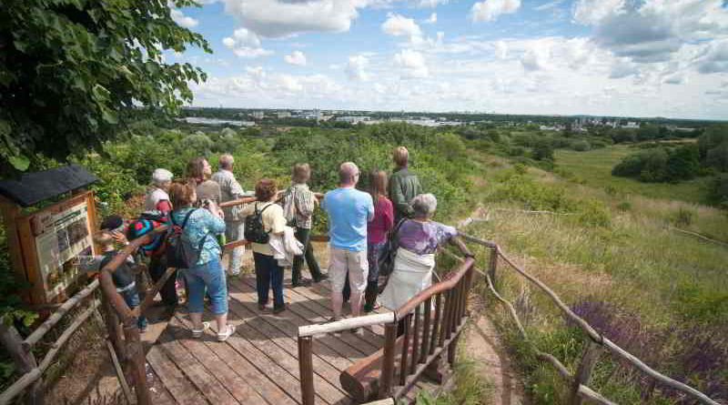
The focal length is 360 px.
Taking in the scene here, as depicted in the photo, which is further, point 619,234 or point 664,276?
point 619,234

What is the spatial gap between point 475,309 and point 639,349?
6.47 ft

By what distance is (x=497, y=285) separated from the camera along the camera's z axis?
223 inches

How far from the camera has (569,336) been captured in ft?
14.4

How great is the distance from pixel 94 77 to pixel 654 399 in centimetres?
571

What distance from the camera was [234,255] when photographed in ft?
16.6

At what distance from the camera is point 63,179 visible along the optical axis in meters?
3.75

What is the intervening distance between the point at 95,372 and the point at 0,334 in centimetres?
101

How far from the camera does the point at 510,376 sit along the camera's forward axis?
4.25 meters

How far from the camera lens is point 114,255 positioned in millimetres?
3393

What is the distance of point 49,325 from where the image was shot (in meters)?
2.99

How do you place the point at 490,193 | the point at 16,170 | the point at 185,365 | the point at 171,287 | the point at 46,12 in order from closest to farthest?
the point at 46,12 → the point at 16,170 → the point at 185,365 → the point at 171,287 → the point at 490,193

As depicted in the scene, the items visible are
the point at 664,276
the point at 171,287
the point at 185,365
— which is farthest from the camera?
the point at 664,276

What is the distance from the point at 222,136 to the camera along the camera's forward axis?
3102 cm

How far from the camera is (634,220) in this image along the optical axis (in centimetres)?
1603

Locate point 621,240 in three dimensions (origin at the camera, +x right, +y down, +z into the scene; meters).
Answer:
(7.82, 1.16, 10.91)

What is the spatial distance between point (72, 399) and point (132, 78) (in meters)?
2.76

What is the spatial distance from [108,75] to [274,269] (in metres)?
2.27

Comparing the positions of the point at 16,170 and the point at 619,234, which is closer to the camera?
the point at 16,170

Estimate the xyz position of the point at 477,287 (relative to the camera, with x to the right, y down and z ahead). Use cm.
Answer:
(183, 137, 579)

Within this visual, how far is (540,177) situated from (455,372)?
3198cm

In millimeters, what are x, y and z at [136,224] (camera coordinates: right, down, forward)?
(-2247, 215, 3535)

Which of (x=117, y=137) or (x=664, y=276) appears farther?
(x=664, y=276)
